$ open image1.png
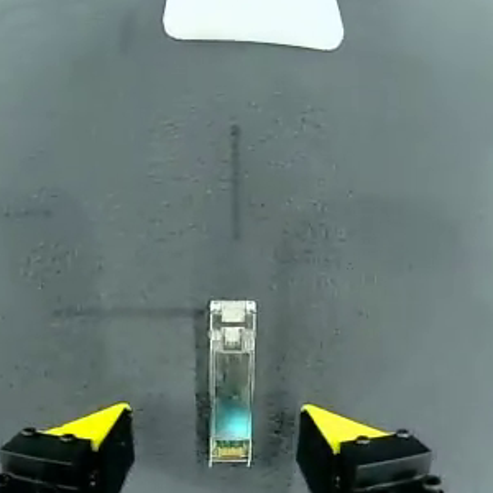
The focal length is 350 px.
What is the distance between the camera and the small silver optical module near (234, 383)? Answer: 11.2 centimetres
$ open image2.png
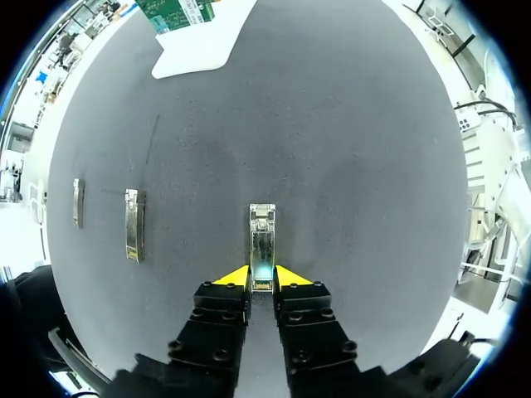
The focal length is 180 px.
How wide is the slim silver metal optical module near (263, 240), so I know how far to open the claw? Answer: 1.5 centimetres
